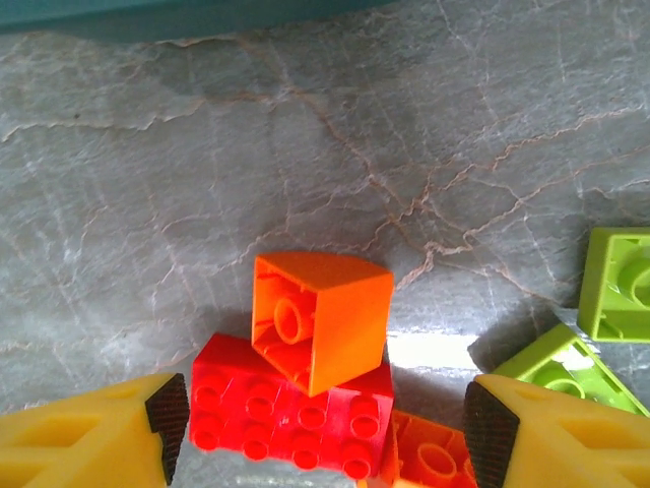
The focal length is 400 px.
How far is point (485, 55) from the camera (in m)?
0.109
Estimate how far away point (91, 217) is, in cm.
13.5
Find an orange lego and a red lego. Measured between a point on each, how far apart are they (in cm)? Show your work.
Orange lego: pixel (323, 320), depth ≈ 10.3 cm
Red lego: pixel (295, 417), depth ≈ 12.5 cm
Offset across the image ≈ 3.6 cm
Depth offset = 12.5 − 10.3 = 2.2 cm
Straight-line distance = √(offset across the image² + depth offset²) = √(3.6² + 2.2²) = 4.2 cm
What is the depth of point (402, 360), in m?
0.137
